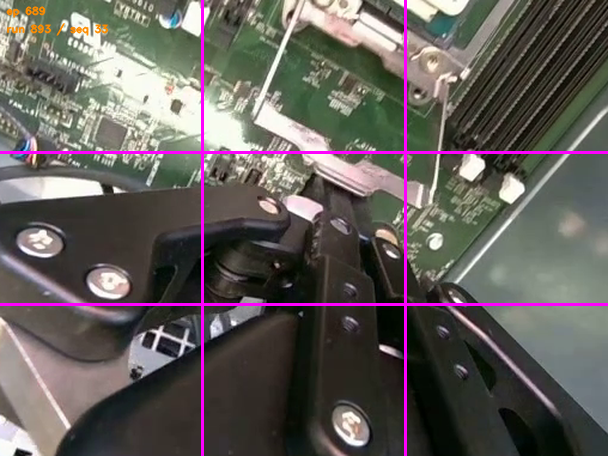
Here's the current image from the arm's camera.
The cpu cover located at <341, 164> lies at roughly 17.4 centimeters from the camera.
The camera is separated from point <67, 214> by 7.7 centimeters.
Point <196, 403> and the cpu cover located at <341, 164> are 12.4 centimeters apart.
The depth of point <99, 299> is 6.6 centimeters.
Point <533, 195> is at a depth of 20.0 centimeters.
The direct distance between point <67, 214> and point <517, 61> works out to 16.9 centimeters.
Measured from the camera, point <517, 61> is 17.9 centimeters away.
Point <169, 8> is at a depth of 15.3 centimeters.
